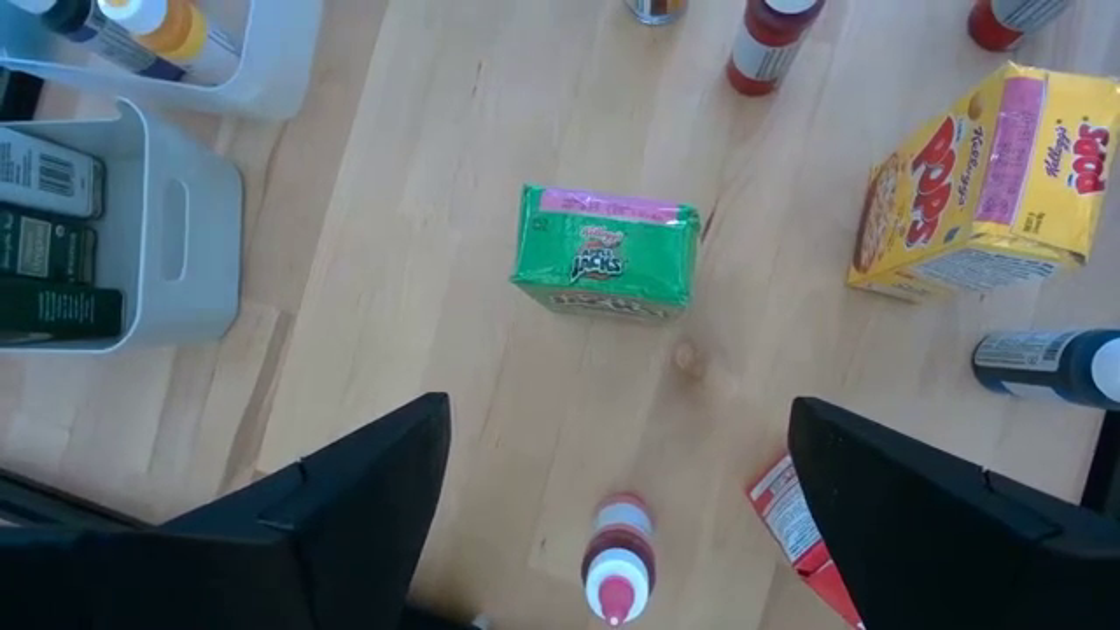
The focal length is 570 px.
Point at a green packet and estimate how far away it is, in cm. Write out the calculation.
Location: (604, 245)
Edge pixels: (519, 245), (694, 267)
Size in the image = sqrt((694 - 519)**2 + (267 - 245)**2) = 176 px
True size ~ 7.0 cm
Distance = focal length * true size / size in the image = 570 * 7.0 / 176 = 22.7 cm
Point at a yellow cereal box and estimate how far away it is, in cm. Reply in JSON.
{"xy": [986, 193], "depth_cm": 20.4}
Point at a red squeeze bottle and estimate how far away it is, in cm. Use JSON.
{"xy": [753, 70], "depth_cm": 30.9}
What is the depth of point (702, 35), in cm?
34.2
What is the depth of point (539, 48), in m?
0.355
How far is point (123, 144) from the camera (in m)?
0.367
